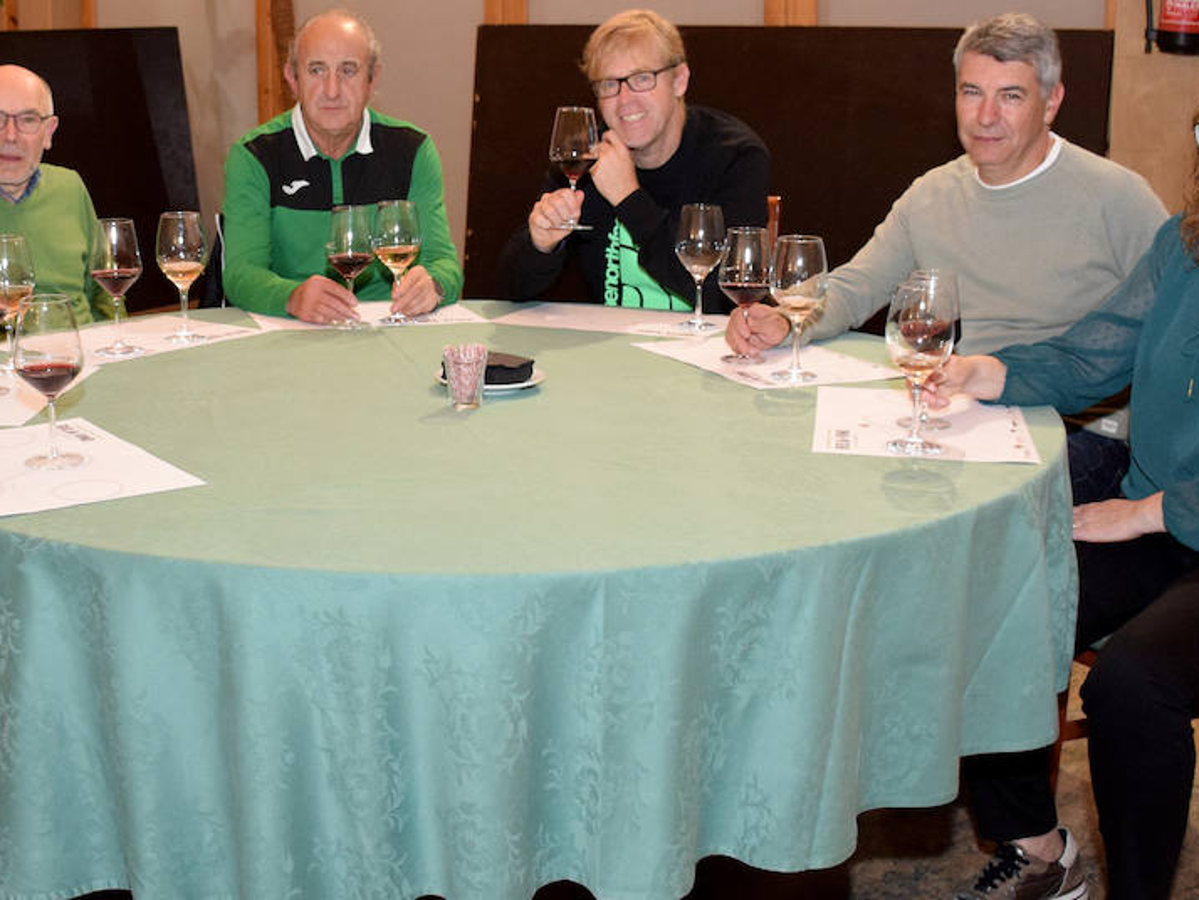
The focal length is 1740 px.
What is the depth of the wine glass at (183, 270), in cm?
308.8
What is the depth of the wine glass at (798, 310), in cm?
262.1
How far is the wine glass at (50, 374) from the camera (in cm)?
228.5
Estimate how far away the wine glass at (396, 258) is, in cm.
307.0
